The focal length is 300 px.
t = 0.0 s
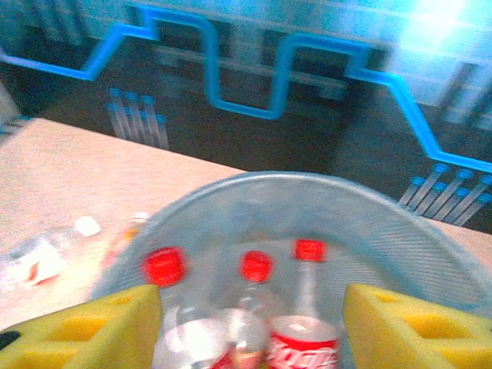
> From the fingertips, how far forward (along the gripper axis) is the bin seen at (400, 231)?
about 133mm
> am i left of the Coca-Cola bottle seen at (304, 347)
yes
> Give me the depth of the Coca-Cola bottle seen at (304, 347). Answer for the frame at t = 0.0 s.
about 248mm
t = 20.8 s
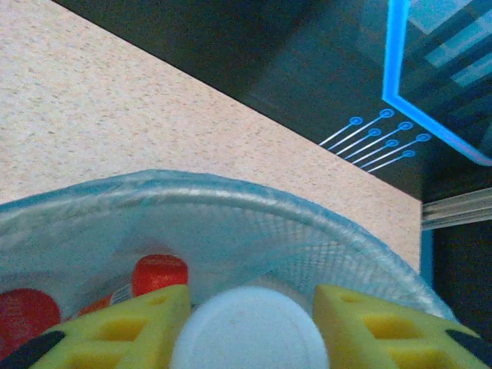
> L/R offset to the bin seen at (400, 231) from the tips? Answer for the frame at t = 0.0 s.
right 121mm
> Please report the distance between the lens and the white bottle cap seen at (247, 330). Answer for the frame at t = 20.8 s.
about 67mm
